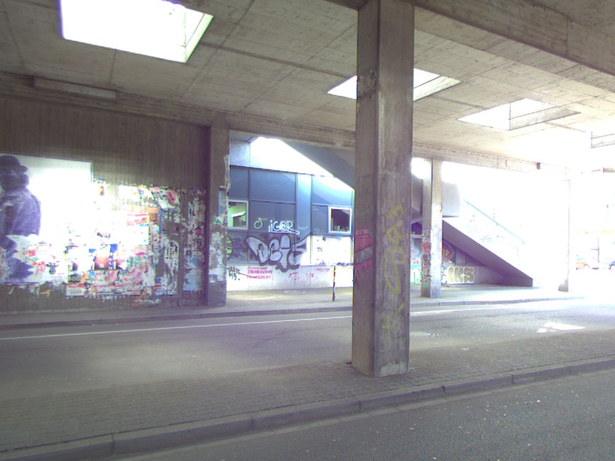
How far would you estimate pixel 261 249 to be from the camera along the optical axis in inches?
671

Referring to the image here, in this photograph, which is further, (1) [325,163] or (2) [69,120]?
(1) [325,163]

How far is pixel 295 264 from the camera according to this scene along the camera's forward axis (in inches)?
692

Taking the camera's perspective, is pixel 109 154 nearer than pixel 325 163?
Yes

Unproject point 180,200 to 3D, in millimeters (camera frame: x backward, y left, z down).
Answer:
(-12700, 3124, -707)

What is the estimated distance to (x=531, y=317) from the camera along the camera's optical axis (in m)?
10.1

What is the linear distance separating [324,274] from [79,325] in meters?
9.42

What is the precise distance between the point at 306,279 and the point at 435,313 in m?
7.38

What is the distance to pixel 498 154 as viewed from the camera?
55.3ft

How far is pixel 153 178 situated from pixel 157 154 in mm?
565

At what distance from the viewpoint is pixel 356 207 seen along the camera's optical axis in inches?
216

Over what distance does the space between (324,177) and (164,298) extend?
7.85 metres

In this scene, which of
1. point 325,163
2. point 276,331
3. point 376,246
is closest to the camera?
point 376,246

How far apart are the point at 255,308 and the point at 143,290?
8.91 feet

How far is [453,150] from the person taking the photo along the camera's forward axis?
15976 mm

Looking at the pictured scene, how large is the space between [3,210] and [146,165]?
3.00 m

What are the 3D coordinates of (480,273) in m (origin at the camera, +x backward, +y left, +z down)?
(-21.17, -7.92, 1.91)

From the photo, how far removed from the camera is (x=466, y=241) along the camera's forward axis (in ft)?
64.0

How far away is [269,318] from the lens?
10.6m

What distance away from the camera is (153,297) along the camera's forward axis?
486 inches

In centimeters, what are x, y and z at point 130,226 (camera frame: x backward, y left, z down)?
(-1217, 416, -8)

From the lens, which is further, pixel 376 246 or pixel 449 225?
pixel 449 225

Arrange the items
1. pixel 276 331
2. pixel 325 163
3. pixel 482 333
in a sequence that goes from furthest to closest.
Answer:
pixel 325 163
pixel 276 331
pixel 482 333
